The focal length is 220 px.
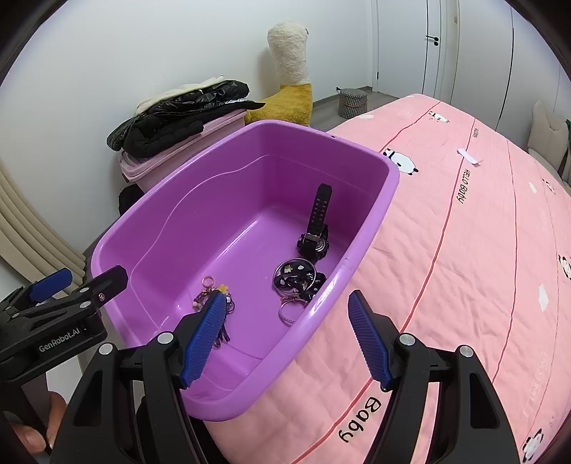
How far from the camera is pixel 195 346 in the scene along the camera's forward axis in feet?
0.256

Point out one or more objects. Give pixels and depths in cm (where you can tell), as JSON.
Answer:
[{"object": "purple plastic bin", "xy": [389, 186], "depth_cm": 22.4}, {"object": "black watch", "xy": [316, 228], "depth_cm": 33.6}, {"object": "thin bangle", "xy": [291, 311]}, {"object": "pink quilt", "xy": [482, 268]}]

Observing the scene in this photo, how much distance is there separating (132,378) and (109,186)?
1509mm

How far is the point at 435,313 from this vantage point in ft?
0.994

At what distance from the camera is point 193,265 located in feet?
1.166

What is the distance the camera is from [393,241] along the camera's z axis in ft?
1.274

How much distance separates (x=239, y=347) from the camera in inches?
12.00

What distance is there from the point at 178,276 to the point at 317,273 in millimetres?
229

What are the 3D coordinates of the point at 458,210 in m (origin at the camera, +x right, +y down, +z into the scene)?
(0.425, -0.082, 0.419)

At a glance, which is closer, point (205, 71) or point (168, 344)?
point (168, 344)

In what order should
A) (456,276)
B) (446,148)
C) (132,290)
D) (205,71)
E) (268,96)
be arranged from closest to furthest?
(132,290)
(456,276)
(446,148)
(205,71)
(268,96)

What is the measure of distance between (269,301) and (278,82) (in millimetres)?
1806

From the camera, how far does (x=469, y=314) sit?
0.937 ft

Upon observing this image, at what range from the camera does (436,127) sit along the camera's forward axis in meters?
0.663

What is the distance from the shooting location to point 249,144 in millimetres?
335

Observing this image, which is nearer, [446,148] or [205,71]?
[446,148]

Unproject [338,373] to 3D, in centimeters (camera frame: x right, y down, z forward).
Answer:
(7.5, 18.9, 27.5)

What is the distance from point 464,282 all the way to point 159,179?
1121 mm
